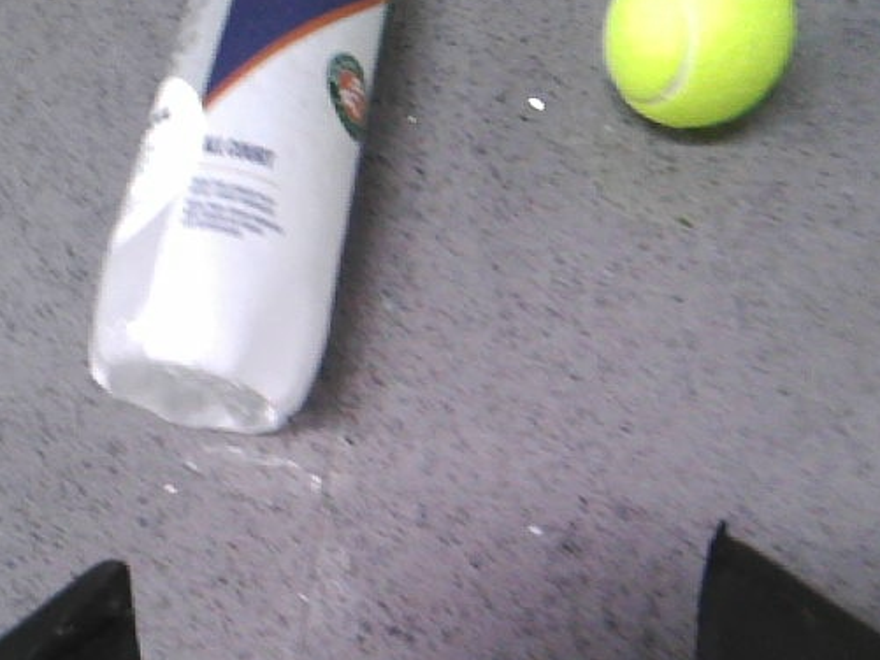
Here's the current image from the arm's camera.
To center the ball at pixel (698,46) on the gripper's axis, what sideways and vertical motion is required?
9.8 cm right and 7.2 cm up
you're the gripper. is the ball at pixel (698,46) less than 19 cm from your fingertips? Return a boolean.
False
